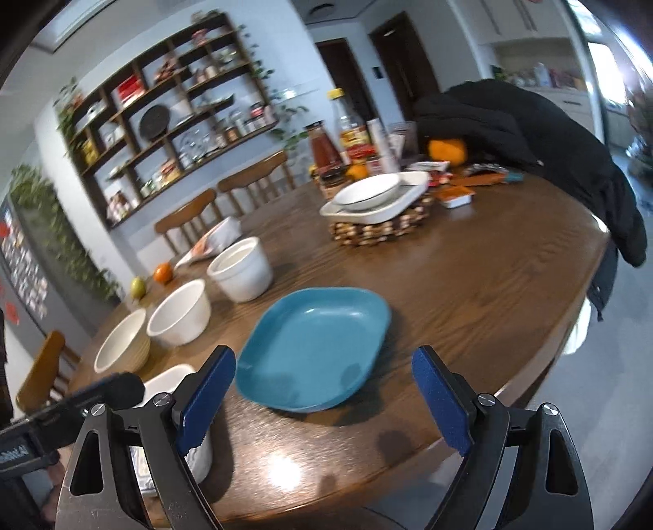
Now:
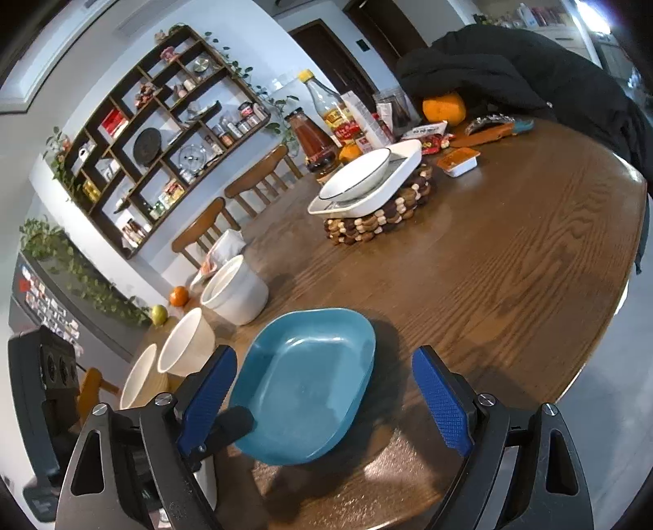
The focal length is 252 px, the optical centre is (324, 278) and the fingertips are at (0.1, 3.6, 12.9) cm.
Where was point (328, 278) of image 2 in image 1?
[333, 271]
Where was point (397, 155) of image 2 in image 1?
[407, 182]
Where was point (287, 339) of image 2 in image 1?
[300, 311]
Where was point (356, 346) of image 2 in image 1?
[366, 320]
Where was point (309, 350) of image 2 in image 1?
[322, 322]
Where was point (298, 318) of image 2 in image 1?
[314, 294]
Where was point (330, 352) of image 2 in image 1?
[343, 324]
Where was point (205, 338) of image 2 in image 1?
[202, 309]
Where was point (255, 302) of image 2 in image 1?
[259, 283]
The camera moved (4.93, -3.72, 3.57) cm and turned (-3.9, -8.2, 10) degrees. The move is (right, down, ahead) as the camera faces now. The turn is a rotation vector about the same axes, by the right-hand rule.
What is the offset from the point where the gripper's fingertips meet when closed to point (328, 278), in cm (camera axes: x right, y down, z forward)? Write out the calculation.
Same point in image 1: (333, 271)
Lens distortion: small
With the camera's turn undone = (333, 271) rotated by (3.9, 8.2, -10) degrees = (367, 249)
Disparity in x = 367 - 328 = 39 px
Pixels from centre = 367 - 324 = 43 px
Depth = (focal length · move right - pixels from centre · move ahead) / disparity = (252 · 4.93 - 43 · 3.57) / 39 = (1242.36 - 153.51) / 39 = 1088.85 / 39 = 27.9 cm
Right of the camera = (x - centre x) · depth / focal length = (328 - 324) · 27.9 / 252 = 0.4 cm
Down from the camera = (y - centre y) · depth / focal length = (278 - 278) · 27.9 / 252 = 0.0 cm
From the fingertips = (right, down, depth) - fingertips = (0.4, 0.0, 27.9) - (0.1, 3.6, 12.9) = (0.3, -3.6, 15.0) cm
If I closed now, would that point be between the fingertips? no
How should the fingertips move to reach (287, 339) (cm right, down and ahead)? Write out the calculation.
Same point in image 1: (300, 311)
Lens distortion: small
With the camera's turn undone = (300, 311) rotated by (3.9, 8.2, -10) degrees = (341, 294)
Disparity in x = 341 - 287 = 54 px
Pixels from centre = 341 - 324 = 17 px
Depth = (focal length · move right - pixels from centre · move ahead) / disparity = (252 · 4.93 - 17 · 3.57) / 54 = (1242.36 - 60.69) / 54 = 1181.67 / 54 = 21.9 cm
Right of the camera = (x - centre x) · depth / focal length = (287 - 324) · 21.9 / 252 = -3.2 cm
Down from the camera = (y - centre y) · depth / focal length = (339 - 278) · 21.9 / 252 = 5.3 cm
From the fingertips = (right, down, depth) - fingertips = (-3.2, 5.3, 21.9) - (0.1, 3.6, 12.9) = (-3.3, 1.7, 9.0) cm
If I closed now, would that point be between the fingertips? no
